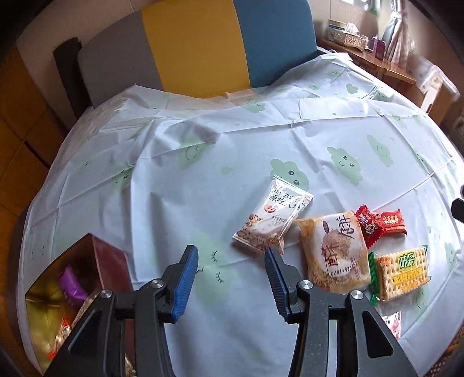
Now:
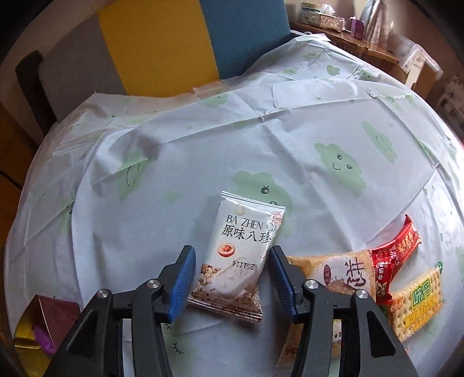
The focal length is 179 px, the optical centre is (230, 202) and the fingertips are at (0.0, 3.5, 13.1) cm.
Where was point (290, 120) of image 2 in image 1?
[311, 128]
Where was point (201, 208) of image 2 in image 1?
[247, 179]
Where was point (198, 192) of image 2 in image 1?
[244, 169]
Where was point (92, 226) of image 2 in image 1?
[151, 187]
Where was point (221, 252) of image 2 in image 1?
[266, 209]
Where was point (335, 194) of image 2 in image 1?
[339, 181]
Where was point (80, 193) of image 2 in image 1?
[140, 161]
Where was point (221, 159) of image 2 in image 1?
[261, 149]
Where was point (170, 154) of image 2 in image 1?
[223, 141]
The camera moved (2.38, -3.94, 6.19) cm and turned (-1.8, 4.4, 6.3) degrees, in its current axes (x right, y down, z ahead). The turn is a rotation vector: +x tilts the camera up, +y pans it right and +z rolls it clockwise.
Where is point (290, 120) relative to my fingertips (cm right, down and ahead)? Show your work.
Match in image 1: (311, 128)
Lens distortion: too large to triangulate
Depth by eye ≈ 18.1 cm
Right of the camera ≈ 6.9 cm
Down from the camera ≈ -9.5 cm
Offset = (right, down, depth) − fingertips = (6.9, -9.5, 18.1) − (0.0, 3.5, 13.1) = (6.9, -13.0, 5.0) cm
Would closing now pinch that exact spot? no
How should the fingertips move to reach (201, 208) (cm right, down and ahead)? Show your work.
Match in image 1: (247, 179)
Lens distortion: small
Corrected for the turn = (247, 179) rotated by (1.8, -4.4, -6.3) degrees = (230, 172)
Shift in y = 172 − 208 = -36 px
Pixels from centre = 172 − 202 = -30 px
Depth = (focal length × move down − pixels from centre × move ahead) / shift = (179 × (-3.94) − (-30) × 6.19) / (-36) = (-705.26 − (-185.7)) / (-36) = -519.56 / (-36) = 14.4 cm
Right of the camera = (x − centre x) × depth / focal length = (201 − 230) × 14.4 / 179 = -2.3 cm
Down from the camera = (y − centre y) × depth / focal length = (208 − 202) × 14.4 / 179 = 0.5 cm
Offset = (right, down, depth) − fingertips = (-2.3, 0.5, 14.4) − (0.0, 3.5, 13.1) = (-2.3, -3.0, 1.3) cm
Would closing now pinch that exact spot? no
